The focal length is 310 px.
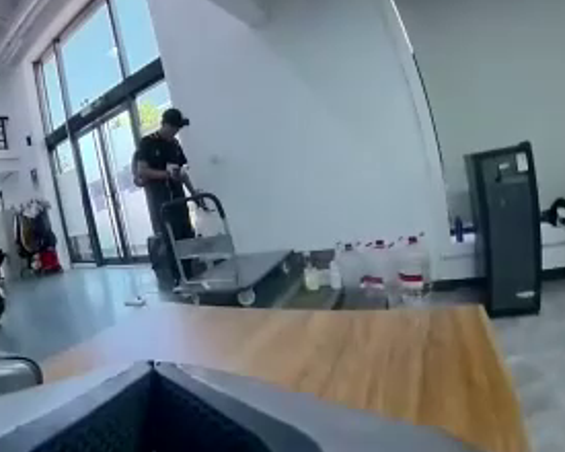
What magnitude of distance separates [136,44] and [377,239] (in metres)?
3.963

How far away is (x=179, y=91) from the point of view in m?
3.297

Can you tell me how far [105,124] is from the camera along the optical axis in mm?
4185

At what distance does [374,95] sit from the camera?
2.669 m

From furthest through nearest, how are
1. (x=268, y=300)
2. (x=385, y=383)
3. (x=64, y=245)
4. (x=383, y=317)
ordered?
(x=64, y=245) > (x=268, y=300) > (x=383, y=317) > (x=385, y=383)

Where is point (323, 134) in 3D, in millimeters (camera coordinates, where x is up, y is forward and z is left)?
(813, 2880, -393)

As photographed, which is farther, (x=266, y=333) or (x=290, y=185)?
(x=290, y=185)

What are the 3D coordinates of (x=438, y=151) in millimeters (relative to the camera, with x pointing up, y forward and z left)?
(586, 2618, -1304)

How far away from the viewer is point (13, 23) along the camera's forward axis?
134.84 inches

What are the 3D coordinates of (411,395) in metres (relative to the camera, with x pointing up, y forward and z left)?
(-0.267, 0.497, -0.225)

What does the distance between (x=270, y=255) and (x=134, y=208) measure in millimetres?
2508

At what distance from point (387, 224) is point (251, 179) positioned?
1348mm

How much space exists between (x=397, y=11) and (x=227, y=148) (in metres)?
2.073

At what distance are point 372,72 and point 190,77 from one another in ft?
6.309

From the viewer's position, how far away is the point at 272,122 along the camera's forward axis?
118.94 inches

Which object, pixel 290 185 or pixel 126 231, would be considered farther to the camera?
pixel 126 231

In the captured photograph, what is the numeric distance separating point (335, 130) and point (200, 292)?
5.984 feet

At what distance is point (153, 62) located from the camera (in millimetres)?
3596

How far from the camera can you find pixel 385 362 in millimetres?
601

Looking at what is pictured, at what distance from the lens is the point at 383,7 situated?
2474 millimetres

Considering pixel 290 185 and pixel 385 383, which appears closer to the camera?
pixel 385 383

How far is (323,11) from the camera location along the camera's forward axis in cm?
262.3

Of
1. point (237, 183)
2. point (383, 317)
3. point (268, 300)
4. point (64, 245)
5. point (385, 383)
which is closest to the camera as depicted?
point (385, 383)
